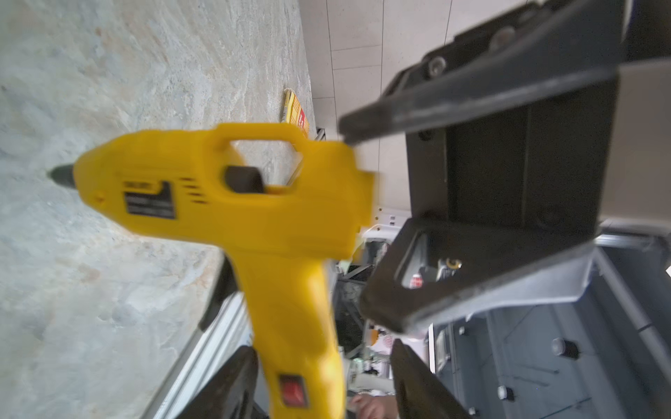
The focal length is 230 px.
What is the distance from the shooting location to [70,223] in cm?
16.4

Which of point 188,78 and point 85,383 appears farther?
point 188,78

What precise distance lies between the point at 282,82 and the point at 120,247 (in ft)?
1.165

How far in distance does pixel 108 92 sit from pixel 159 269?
0.147m

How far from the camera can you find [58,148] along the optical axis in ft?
0.508

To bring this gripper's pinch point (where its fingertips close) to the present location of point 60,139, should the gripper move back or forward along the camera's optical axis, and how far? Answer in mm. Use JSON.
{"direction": "forward", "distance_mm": 60}

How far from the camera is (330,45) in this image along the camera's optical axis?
1.720 feet

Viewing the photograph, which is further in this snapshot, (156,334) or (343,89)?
(343,89)

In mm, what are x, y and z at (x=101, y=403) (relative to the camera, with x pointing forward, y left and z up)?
(193, 186, -142)

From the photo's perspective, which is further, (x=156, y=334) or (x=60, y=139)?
(x=156, y=334)

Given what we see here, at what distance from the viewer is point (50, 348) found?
160 mm

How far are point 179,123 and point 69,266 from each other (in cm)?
14.5

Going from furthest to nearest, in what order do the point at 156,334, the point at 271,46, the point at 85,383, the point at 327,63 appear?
the point at 327,63 → the point at 271,46 → the point at 156,334 → the point at 85,383

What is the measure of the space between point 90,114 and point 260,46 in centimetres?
26.1

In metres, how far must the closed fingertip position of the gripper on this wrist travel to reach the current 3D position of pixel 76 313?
0.200

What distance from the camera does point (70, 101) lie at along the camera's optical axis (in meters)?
0.158

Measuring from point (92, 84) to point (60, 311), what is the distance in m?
0.152

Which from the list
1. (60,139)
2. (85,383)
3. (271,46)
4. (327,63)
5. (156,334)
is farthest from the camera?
(327,63)

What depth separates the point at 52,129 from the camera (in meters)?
0.151

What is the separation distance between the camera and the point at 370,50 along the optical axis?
0.512 meters

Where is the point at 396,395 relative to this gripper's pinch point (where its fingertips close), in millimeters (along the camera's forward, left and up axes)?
(-8, -26, -10)

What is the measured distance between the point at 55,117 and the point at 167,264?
13.9cm

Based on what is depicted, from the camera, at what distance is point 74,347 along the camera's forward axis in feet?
0.567

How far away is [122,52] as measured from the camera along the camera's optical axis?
18.5cm

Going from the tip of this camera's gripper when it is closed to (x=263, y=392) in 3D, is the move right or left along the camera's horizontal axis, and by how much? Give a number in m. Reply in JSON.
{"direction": "left", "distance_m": 0.051}

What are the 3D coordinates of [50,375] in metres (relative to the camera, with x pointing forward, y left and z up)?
(0.161, 0.190, -0.100)

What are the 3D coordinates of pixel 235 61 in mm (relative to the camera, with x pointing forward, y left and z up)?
(305, 118, 193)
